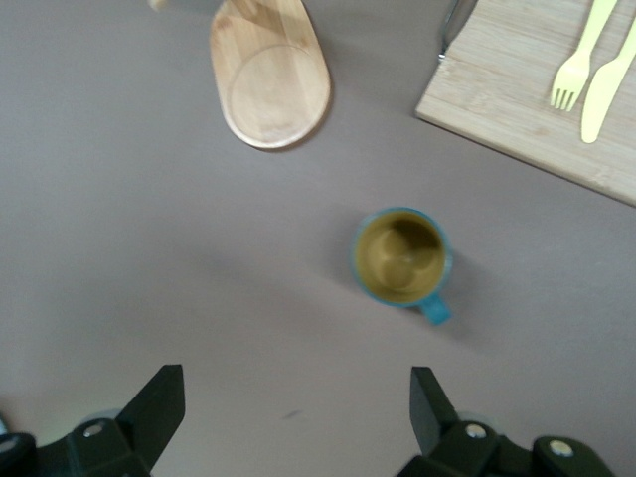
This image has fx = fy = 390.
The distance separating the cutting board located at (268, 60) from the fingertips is 41.7 centimeters.
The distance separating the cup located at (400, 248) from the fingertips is 27.0 centimeters.
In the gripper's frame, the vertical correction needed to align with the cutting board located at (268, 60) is 25.6 centimeters up.
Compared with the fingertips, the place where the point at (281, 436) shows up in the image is lower.
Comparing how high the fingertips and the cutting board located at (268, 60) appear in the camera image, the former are lower.
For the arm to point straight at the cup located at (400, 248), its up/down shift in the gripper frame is 3.4 centimeters up.
